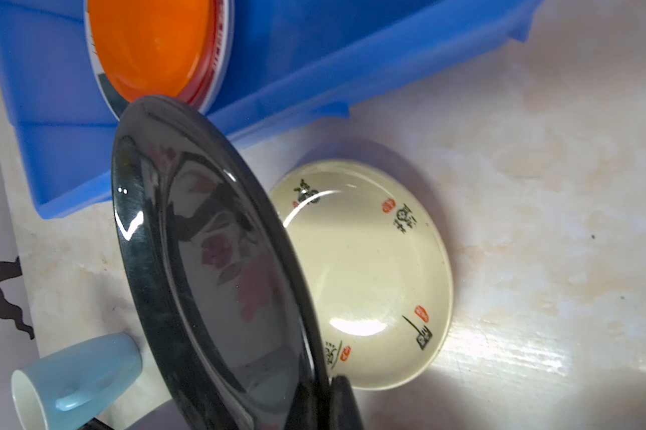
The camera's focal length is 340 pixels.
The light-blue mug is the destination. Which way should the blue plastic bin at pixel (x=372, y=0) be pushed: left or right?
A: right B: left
B
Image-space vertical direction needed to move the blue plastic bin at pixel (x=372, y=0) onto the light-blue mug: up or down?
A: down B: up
A
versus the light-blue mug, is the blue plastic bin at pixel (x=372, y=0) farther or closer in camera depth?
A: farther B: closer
B
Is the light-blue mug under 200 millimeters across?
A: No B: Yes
B
